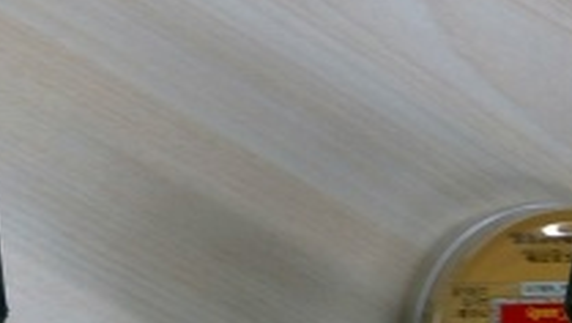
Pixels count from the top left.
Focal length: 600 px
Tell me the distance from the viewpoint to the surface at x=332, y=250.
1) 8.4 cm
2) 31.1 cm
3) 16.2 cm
3)
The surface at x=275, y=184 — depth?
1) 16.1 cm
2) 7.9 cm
1)
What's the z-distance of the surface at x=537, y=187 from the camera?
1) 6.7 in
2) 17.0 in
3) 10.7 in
1)
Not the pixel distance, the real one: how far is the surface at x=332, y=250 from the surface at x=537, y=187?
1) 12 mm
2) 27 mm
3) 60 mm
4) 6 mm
3)
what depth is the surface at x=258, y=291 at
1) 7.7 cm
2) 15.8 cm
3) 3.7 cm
2)
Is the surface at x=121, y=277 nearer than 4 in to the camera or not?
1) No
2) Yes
1)
